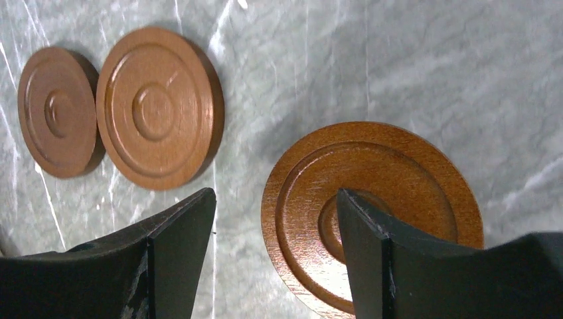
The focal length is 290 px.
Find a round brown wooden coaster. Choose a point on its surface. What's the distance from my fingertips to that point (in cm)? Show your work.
Where the fingertips would meet: at (275, 194), depth ≈ 14.9 cm
Round brown wooden coaster: at (159, 101), depth ≈ 19.4 cm
Ahead = object depth - fingertip depth = 19.4 - 14.9 = 4.5 cm
Right of the fingertips ≈ -8.1 cm
Down from the fingertips ≈ -5.7 cm
Distance = √(ahead² + right² + down²) = √(4.5² + (-8.1)² + (-5.7)²) = 10.9 cm
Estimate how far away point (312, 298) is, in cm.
16.2
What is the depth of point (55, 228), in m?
0.28
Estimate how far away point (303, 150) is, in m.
0.15
